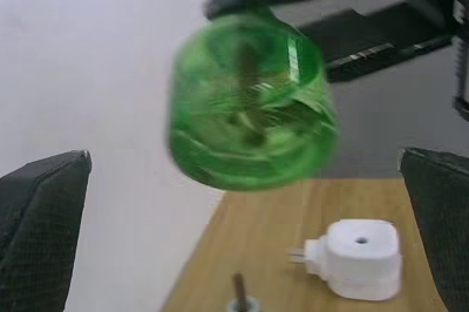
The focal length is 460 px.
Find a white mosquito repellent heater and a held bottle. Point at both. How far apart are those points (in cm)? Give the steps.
White mosquito repellent heater: at (355, 259), depth ≈ 35.3 cm
Held bottle: at (250, 100), depth ≈ 11.7 cm
Gap in the image plane ≈ 15.2 cm
Depth gap = 35.3 − 11.7 = 23.6 cm
Straight-line distance = √(gap in the image plane² + depth gap²) = √(15.2² + 23.6²) = 28.1 cm
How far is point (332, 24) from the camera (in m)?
0.157
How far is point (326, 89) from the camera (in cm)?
12.3
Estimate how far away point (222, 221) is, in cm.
50.0
